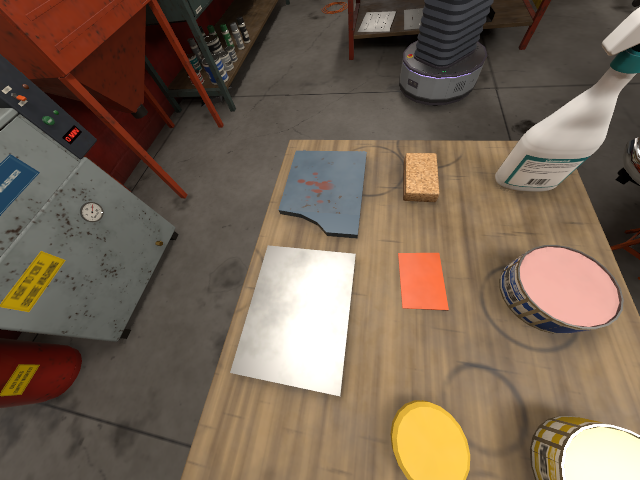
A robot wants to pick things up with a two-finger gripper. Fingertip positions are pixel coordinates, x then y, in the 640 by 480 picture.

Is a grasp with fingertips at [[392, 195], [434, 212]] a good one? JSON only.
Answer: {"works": false, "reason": "slips"}

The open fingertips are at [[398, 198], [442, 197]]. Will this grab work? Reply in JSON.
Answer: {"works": false, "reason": "off_balance"}

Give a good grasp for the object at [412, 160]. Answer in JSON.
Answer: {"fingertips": [[398, 180], [440, 180]]}

